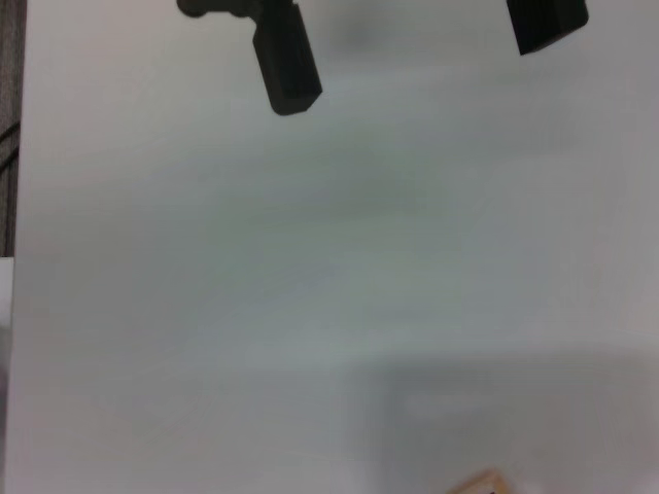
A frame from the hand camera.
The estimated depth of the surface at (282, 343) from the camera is 21 cm.
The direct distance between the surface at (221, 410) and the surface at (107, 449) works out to 4 cm.
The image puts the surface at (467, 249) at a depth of 21 cm.
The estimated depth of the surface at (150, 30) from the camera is 24 cm.
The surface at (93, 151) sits 24 cm from the camera.
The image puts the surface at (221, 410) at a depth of 21 cm.
